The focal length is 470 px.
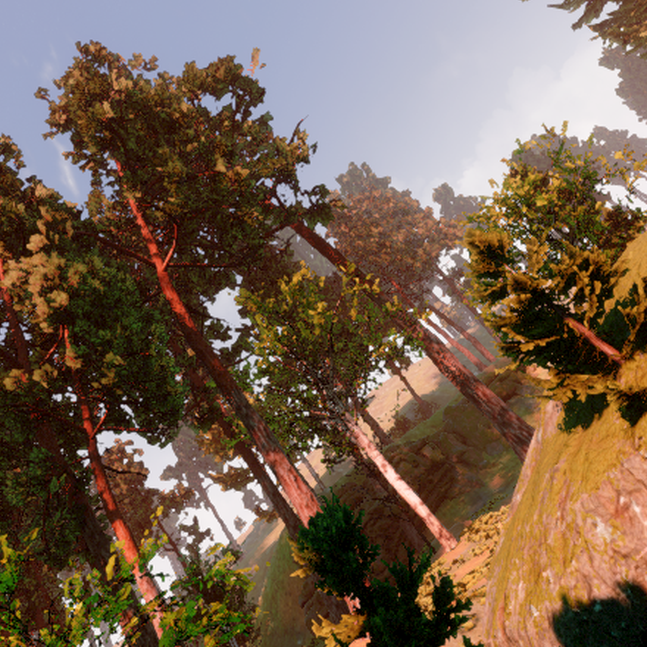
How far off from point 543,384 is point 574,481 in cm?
169

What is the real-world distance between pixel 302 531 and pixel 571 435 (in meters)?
7.07

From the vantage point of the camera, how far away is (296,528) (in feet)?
91.7

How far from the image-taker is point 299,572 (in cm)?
477

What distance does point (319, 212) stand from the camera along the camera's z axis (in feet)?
107

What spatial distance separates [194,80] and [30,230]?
17.9 metres

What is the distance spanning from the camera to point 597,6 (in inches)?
2299

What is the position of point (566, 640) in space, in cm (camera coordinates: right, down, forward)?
(351, 462, 786)

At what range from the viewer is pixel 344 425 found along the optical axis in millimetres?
27068

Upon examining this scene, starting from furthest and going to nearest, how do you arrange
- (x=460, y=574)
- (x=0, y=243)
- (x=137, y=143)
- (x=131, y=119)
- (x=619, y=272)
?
(x=131, y=119)
(x=137, y=143)
(x=0, y=243)
(x=460, y=574)
(x=619, y=272)

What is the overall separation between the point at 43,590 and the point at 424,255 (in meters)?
53.0

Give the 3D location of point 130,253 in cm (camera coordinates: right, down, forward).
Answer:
(-1116, -406, 2564)

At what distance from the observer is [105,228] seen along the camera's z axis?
28064 mm

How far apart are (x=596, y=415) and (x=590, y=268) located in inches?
106

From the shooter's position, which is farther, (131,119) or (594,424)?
(131,119)

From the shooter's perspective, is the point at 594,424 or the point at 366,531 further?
the point at 366,531

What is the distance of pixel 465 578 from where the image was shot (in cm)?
1706

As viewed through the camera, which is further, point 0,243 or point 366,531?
point 366,531

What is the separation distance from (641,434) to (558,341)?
240 centimetres

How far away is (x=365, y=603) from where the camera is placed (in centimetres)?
513

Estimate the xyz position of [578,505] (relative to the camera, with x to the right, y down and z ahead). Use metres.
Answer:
(3.94, 2.80, 8.20)

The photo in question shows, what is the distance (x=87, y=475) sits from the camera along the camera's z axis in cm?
1860

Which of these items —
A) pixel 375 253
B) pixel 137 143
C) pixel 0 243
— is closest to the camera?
pixel 0 243
